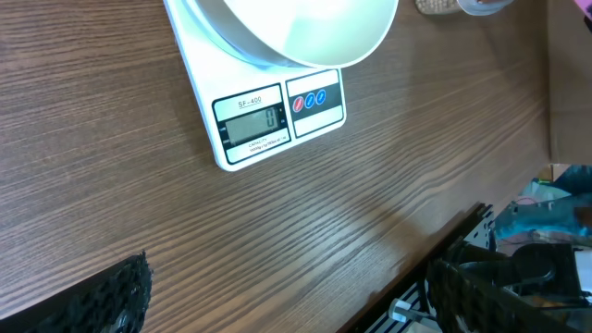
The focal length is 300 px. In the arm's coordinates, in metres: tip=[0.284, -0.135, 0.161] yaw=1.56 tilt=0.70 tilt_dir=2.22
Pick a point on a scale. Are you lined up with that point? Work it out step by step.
Scale: at (277, 117)
Going straight down, the gripper lands at: (174, 198)
Error right in the picture: about 0.085 m
Error up in the picture: about 0.070 m
Picture right, in the arm's axes = (cos(yaw), sin(yaw)) = (cos(1.56), sin(1.56)) = (0.011, 1.000)
Picture up, in the arm's axes = (-sin(yaw), cos(yaw)) = (-1.000, 0.011)
Move = error right * picture right + error up * picture up = 0.085 * (0.011, 1.000) + 0.070 * (-1.000, 0.011) = (-0.069, 0.086) m
Goal = tip + move = (0.284, -0.135) + (-0.069, 0.086) = (0.215, -0.049) m
Length of the move = sqrt((-0.069)^2 + 0.086^2) = 0.110 m
Lined up (within 0.02 m)? 0.110 >= 0.02, so no
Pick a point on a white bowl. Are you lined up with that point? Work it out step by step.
White bowl: at (296, 27)
Going straight down, the gripper lands at: (174, 198)
Error right in the picture: about 0.100 m
Error up in the picture: about 0.151 m
Picture right, in the arm's axes = (cos(yaw), sin(yaw)) = (cos(1.56), sin(1.56)) = (0.011, 1.000)
Picture up, in the arm's axes = (-sin(yaw), cos(yaw)) = (-1.000, 0.011)
Move = error right * picture right + error up * picture up = 0.100 * (0.011, 1.000) + 0.151 * (-1.000, 0.011) = (-0.150, 0.102) m
Goal = tip + move = (0.284, -0.135) + (-0.150, 0.102) = (0.134, -0.033) m
Length of the move = sqrt((-0.150)^2 + 0.102^2) = 0.181 m
Lined up (within 0.02 m)? 0.181 >= 0.02, so no
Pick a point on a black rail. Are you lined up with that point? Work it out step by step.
Black rail: at (407, 278)
Going straight down, the gripper lands at: (174, 198)
Error right in the picture: about 0.322 m
Error up in the picture: about -0.144 m
Picture right, in the arm's axes = (cos(yaw), sin(yaw)) = (cos(1.56), sin(1.56)) = (0.011, 1.000)
Picture up, in the arm's axes = (-sin(yaw), cos(yaw)) = (-1.000, 0.011)
Move = error right * picture right + error up * picture up = 0.322 * (0.011, 1.000) + (-0.144) * (-1.000, 0.011) = (0.148, 0.320) m
Goal = tip + move = (0.284, -0.135) + (0.148, 0.320) = (0.432, 0.185) m
Length of the move = sqrt(0.148^2 + 0.320^2) = 0.353 m
Lined up (within 0.02 m)? 0.353 >= 0.02, so no
